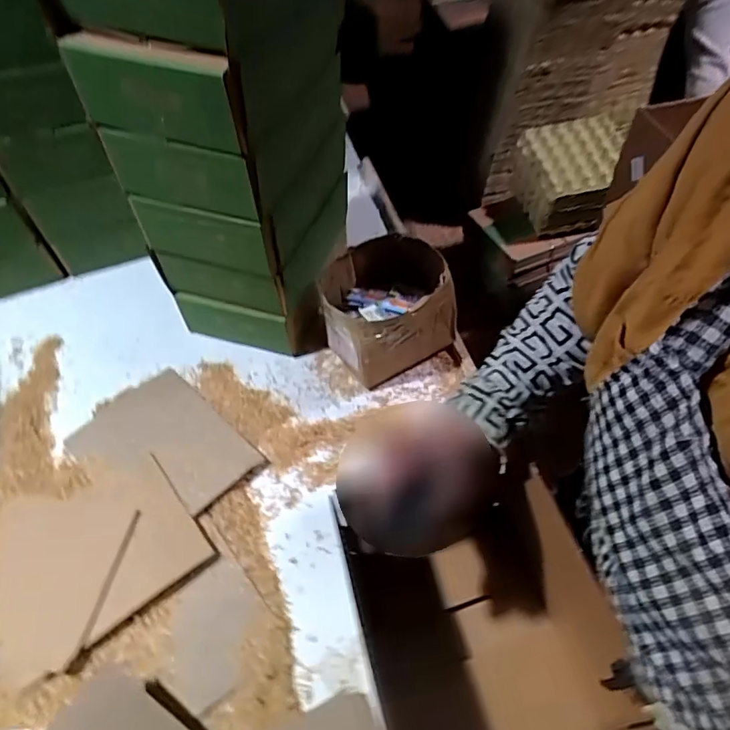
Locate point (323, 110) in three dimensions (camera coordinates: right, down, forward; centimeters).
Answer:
(-5.4, -32.6, 67.9)

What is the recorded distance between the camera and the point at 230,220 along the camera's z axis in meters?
0.638

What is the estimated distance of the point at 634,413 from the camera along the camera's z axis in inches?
12.27

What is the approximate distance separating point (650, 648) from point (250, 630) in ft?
1.405

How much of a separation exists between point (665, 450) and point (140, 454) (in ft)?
2.075

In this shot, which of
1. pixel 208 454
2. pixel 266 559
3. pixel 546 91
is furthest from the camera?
pixel 546 91

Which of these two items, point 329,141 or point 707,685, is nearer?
point 707,685

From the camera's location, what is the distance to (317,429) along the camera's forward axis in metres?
0.749

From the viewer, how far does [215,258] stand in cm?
70.3

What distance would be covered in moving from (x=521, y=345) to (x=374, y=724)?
407 millimetres

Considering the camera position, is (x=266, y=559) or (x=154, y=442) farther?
(x=154, y=442)

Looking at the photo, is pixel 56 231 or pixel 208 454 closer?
pixel 208 454

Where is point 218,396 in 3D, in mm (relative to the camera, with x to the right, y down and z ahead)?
(-216, 47, 781)

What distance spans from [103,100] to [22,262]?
482 mm

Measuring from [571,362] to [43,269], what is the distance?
885 mm

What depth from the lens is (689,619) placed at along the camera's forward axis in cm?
28.0

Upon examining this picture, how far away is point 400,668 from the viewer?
56.1 cm

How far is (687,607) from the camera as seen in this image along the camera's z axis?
0.282m

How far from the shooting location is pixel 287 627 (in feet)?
1.955

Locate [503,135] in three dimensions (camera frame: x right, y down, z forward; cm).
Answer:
(49.3, -82.1, 189.1)

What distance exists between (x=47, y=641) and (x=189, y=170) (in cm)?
54.1

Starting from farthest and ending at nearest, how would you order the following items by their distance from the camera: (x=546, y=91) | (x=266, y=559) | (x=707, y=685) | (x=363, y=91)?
(x=363, y=91) > (x=546, y=91) > (x=266, y=559) > (x=707, y=685)

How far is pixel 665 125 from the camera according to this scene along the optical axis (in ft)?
4.096
